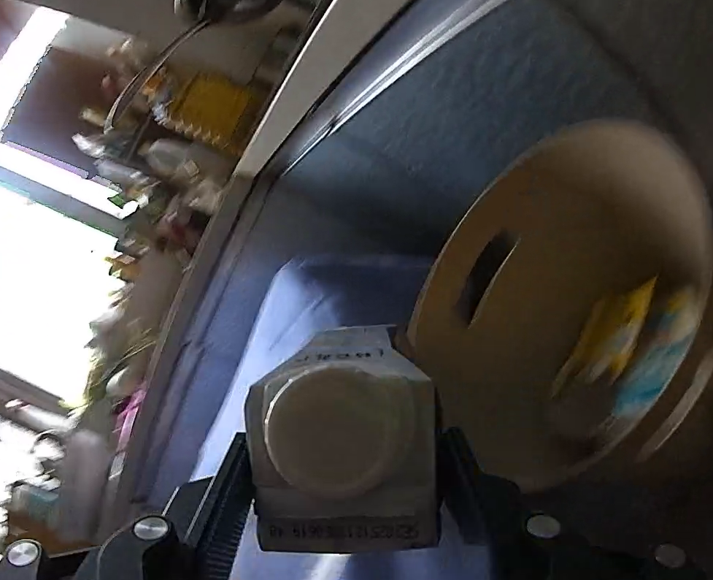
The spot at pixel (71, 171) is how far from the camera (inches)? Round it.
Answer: I'd say 49 inches.
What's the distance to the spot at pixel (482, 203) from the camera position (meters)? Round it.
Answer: It's roughly 0.30 meters from the lens.
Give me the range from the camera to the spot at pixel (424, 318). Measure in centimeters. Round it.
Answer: About 32 centimeters.
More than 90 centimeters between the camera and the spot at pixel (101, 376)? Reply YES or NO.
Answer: YES
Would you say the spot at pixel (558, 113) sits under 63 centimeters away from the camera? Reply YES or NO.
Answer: YES
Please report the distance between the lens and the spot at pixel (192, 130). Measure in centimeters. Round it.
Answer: That's 102 centimeters.
